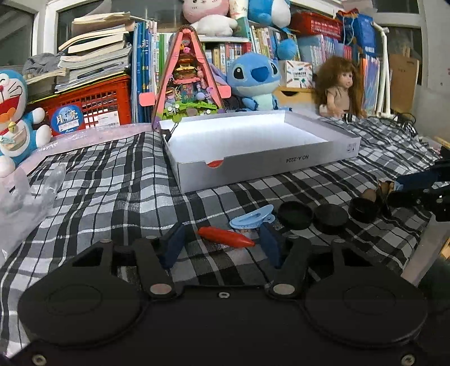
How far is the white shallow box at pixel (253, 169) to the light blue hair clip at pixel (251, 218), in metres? Somewhere around 0.077m.
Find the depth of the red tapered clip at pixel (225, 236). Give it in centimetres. 15.0cm or so.
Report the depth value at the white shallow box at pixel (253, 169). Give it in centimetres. Somewhere near 23.3cm.
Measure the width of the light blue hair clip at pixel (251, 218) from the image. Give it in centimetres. It's about 1.6cm across.
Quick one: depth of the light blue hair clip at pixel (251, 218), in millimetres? Estimated at 171mm.
